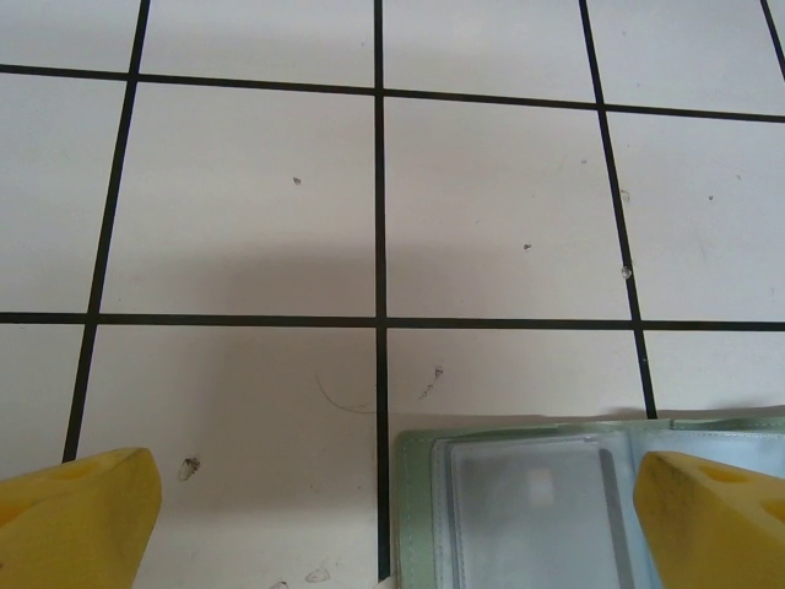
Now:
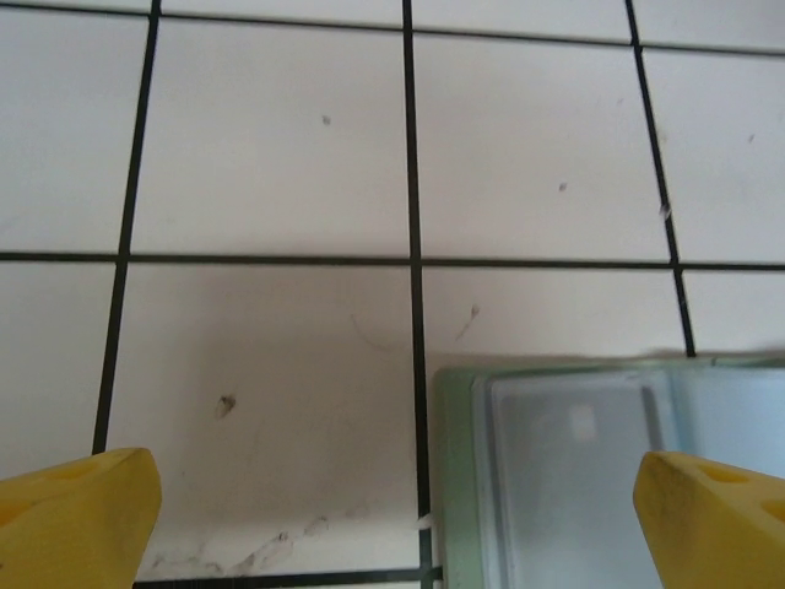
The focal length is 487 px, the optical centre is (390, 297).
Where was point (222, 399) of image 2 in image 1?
[186, 461]
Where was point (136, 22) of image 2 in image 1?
[114, 83]
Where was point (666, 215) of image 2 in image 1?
[628, 274]
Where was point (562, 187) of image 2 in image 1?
[526, 246]
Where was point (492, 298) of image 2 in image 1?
[455, 359]
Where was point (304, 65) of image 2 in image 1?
[277, 126]
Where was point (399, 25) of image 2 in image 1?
[370, 88]
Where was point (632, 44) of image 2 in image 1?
[596, 106]
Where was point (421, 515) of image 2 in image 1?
[380, 580]
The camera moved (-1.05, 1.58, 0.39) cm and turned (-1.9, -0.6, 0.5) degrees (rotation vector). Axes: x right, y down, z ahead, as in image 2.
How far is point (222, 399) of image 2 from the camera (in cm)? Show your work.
Match in image 1: (186, 461)
Lens distortion: small
Corrected for the turn = (186, 461) rotated by (1.9, 0.6, -0.5) degrees = (195, 444)
Parallax in y = 444 - 399 = 45 px
Pixels from centre = 444 - 297 = 147 px
Depth = (focal length * move down - pixels from centre * move ahead) / parallax = (487 * 1.58 - 147 * 0.39) / 45 = (769.46 - 57.33) / 45 = 712.13 / 45 = 15.8 cm
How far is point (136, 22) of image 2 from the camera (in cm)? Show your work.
Match in image 1: (114, 83)
Lens distortion: small
Corrected for the turn = (114, 83) rotated by (1.9, 0.6, -0.5) degrees = (115, 67)
Parallax in y = 67 - 22 = 45 px
Pixels from centre = 67 - 297 = -230 px
Depth = (focal length * move down - pixels from centre * move ahead) / parallax = (487 * 1.58 - (-230) * 0.39) / 45 = (769.46 - (-89.7)) / 45 = 859.16 / 45 = 19.1 cm
